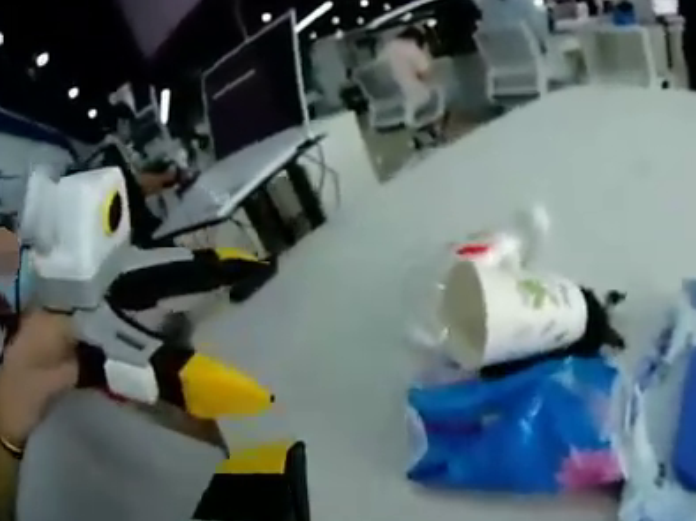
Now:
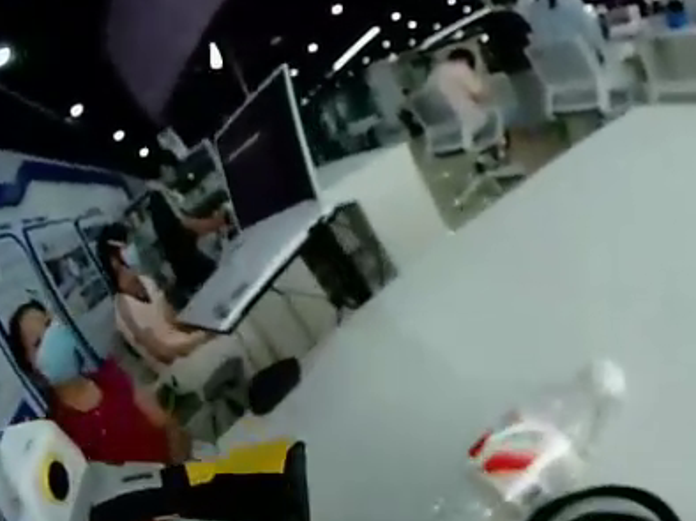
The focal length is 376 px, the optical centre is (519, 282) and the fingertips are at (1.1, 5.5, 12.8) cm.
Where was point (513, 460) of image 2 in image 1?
[477, 247]
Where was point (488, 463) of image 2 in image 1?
[460, 250]
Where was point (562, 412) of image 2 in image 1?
[507, 231]
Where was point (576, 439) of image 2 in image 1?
[519, 249]
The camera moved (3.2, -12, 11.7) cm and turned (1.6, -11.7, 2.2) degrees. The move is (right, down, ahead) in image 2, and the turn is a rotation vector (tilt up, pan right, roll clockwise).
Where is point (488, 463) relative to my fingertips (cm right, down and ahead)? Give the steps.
In image 1: (460, 250)
Lens distortion: too large to triangulate
Estimated depth ≈ 19.8 cm
Right of the camera ≈ -1.8 cm
Down from the camera ≈ 10.4 cm
From the fingertips = (right, down, depth) − fingertips = (-1.8, 10.4, 19.8) − (1.1, 5.5, 12.8) = (-2.9, 4.9, 7.0) cm
Is that point where the fingertips would close? no
